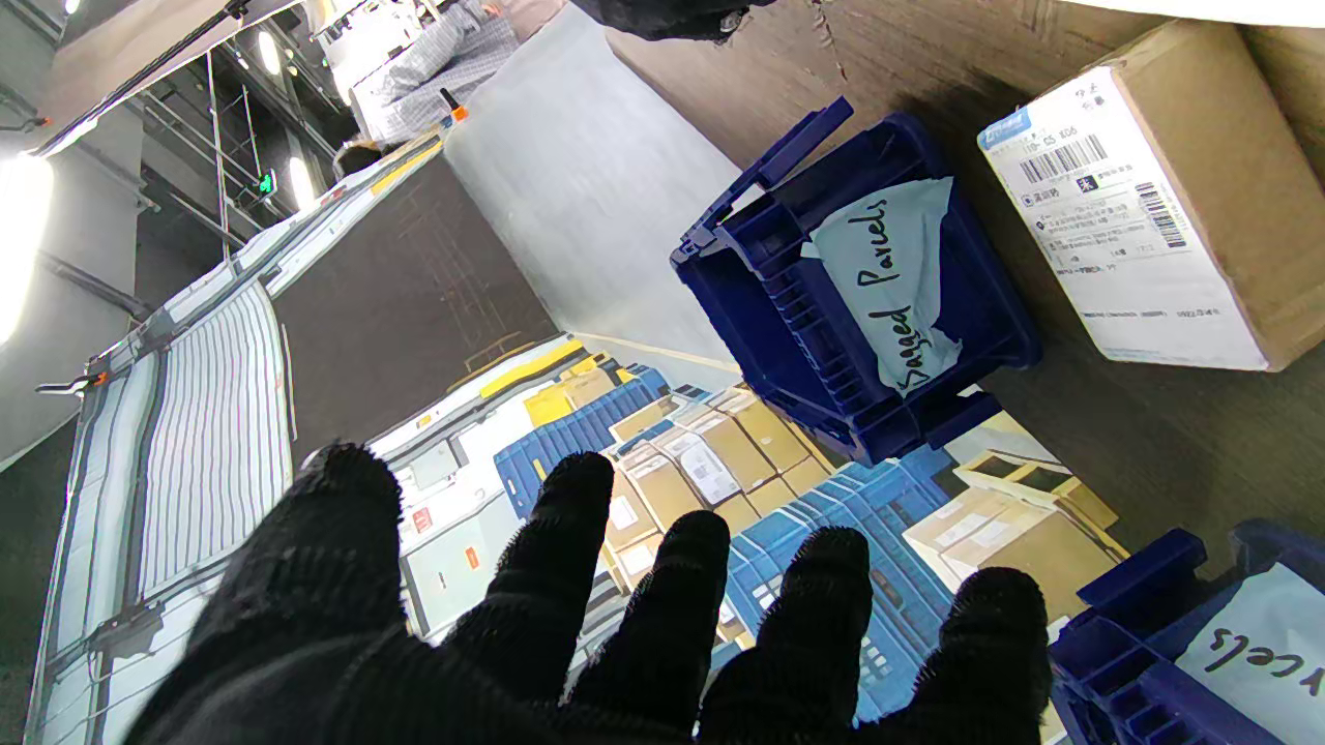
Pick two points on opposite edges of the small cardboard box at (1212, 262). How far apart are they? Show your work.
True span ≈ 12.8 cm
Edges: (1096, 64), (1275, 370)
Span in pixels = √((1275 − 1096)² + (370 − 64)²) = 355 px
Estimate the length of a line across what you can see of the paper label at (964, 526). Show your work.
True span ≈ 4.9 cm
Edges: (938, 543), (982, 515)
Span in pixels = √((982 − 938)² + (543 − 515)²) = 52 px
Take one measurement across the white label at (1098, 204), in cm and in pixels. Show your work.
True span ≈ 12.6 cm
Edges: (1040, 98), (1185, 363)
Span in pixels = √((1185 − 1040)² + (363 − 98)²) = 302 px
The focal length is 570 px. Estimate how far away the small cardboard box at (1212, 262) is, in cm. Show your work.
Distance = focal length × true span / span in pixels = 570 × 12.8 / 355 = 20.6 cm
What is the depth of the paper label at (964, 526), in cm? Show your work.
Distance = focal length × true span / span in pixels = 570 × 4.9 / 52 = 53.7 cm
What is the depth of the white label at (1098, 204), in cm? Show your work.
Distance = focal length × true span / span in pixels = 570 × 12.6 / 302 = 23.8 cm
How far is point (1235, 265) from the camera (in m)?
0.20
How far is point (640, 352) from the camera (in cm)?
70.4
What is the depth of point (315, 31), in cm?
497.6
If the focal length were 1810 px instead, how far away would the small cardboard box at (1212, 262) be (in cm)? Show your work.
Distance = focal length × true span / span in pixels = 1810 × 12.8 / 355 = 65.3 cm
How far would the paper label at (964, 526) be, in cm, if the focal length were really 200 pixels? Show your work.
Distance = focal length × true span / span in pixels = 200 × 4.9 / 52 = 18.8 cm
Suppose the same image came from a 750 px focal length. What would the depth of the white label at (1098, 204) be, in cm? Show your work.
Distance = focal length × true span / span in pixels = 750 × 12.6 / 302 = 31.3 cm
